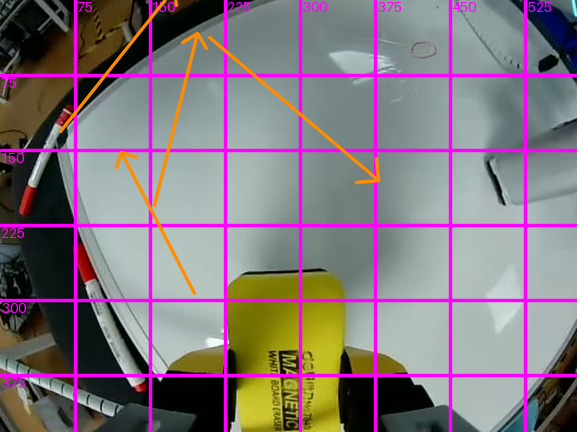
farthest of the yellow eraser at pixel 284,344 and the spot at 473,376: the spot at 473,376
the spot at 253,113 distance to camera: 0.191 m
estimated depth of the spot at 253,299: 0.095 m
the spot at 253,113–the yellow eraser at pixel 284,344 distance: 0.168 m
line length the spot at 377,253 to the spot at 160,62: 0.269 m
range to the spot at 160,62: 0.202 m
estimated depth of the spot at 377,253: 0.176 m
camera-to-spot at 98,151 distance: 0.190 m
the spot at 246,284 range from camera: 0.096 m
